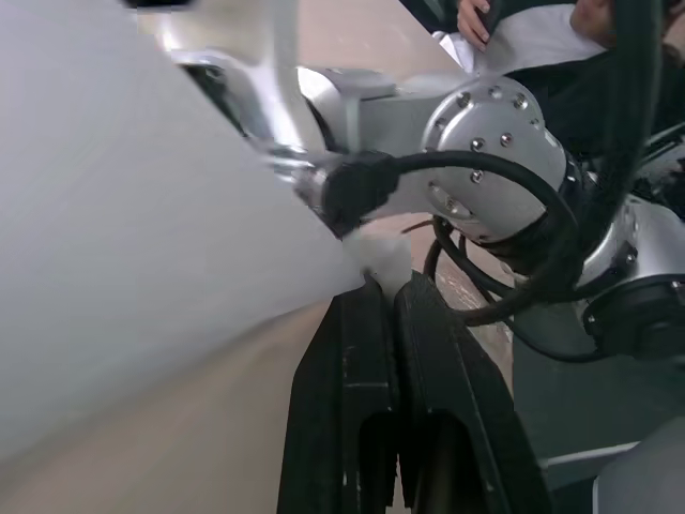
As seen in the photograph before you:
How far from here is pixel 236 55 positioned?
0.345ft

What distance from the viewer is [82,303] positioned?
0.08 m

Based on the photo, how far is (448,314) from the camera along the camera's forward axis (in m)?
0.07

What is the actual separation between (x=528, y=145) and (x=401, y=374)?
141 mm

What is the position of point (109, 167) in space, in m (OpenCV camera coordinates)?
(-0.045, -0.018, 0.081)

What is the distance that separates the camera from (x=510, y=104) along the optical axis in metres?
0.17

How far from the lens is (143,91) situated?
0.08 meters

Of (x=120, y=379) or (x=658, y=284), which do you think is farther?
(x=658, y=284)

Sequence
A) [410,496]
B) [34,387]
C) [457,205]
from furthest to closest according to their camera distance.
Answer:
[457,205]
[34,387]
[410,496]

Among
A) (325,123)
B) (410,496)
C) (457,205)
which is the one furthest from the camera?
(457,205)

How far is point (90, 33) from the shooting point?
90mm

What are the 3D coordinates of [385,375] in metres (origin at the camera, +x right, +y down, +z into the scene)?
(0.006, 0.017, 0.062)

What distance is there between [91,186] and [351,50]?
1.115 feet

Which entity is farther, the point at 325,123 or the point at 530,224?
the point at 530,224

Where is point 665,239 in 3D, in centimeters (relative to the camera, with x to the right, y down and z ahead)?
(16.3, -1.0, 21.1)

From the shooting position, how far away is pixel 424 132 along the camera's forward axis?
0.16 metres

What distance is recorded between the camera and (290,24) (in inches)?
4.24

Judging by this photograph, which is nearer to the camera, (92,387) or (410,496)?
(410,496)

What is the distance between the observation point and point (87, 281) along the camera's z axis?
0.08 meters

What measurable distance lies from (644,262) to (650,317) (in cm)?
2.7

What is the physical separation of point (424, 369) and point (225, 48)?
91mm

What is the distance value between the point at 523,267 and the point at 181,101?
0.564 feet

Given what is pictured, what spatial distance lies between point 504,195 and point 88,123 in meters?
0.15
